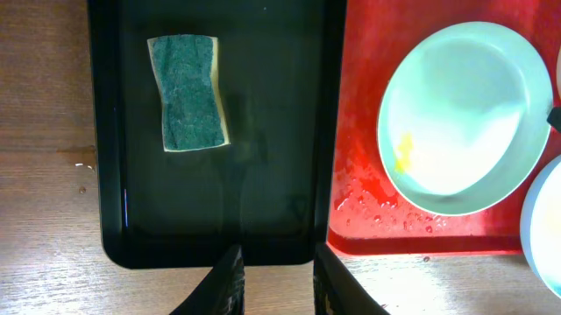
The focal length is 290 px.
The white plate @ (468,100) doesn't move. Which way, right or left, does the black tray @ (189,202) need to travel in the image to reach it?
Right
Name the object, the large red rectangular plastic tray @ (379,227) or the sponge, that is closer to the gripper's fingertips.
The sponge
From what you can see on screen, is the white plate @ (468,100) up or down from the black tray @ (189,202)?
Up
